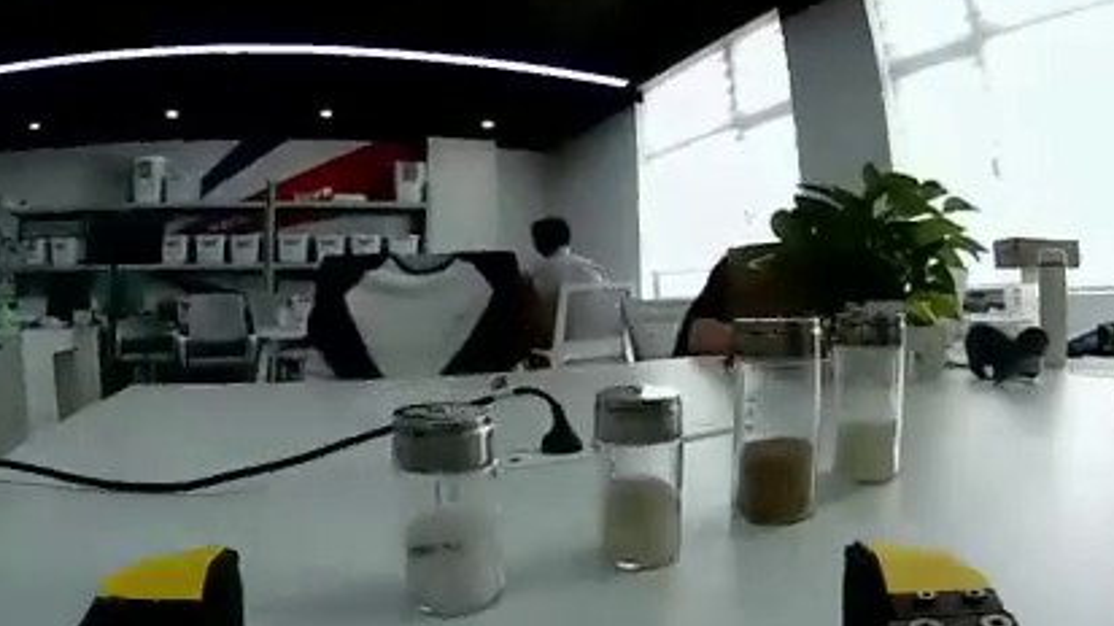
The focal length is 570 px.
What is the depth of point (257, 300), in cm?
429.0
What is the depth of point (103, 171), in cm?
390.3
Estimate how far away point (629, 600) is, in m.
0.229
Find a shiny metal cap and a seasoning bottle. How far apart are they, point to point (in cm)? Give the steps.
Shiny metal cap: at (435, 435), depth ≈ 21.6 cm
Seasoning bottle: at (640, 416), depth ≈ 26.1 cm
Gap across the image ≈ 8.7 cm
Depth gap = 26.1 - 21.6 = 4.5 cm
Straight-line distance = √(gap across the image² + depth gap²) = √(8.7² + 4.5²) = 9.8 cm
